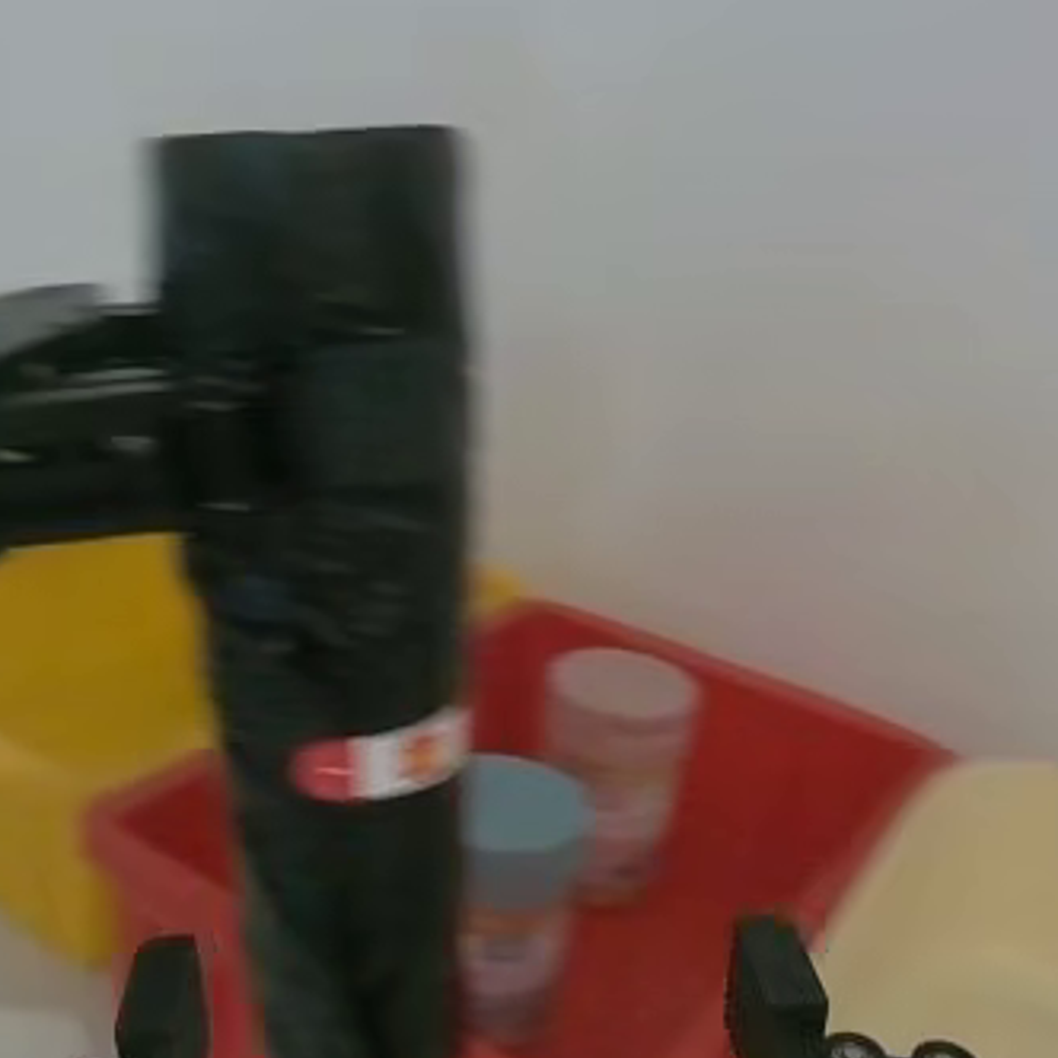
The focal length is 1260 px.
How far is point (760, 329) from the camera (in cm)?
47.9
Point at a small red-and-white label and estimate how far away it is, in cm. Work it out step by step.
Position in the image: (393, 763)
Opposite edges: (298, 785), (467, 741)
Apparent size = sqrt((467 - 298)^2 + (785 - 741)^2) = 175 px
Actual size ≈ 2.7 cm
Distance from the camera = focal length * actual size / apparent size = 1260 * 2.7 / 175 = 19.4 cm
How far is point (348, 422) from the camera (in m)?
0.156
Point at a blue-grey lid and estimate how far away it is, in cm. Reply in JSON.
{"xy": [527, 811], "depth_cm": 34.0}
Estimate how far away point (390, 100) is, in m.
0.544
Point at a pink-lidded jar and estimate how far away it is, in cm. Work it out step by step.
Position in the image: (619, 705)
Opposite edges: (604, 904), (627, 650)
Apparent size = sqrt((627 - 604)^2 + (904 - 650)^2) = 255 px
Actual size ≈ 8.7 cm
Distance from the camera = focal length * actual size / apparent size = 1260 * 8.7 / 255 = 43.0 cm
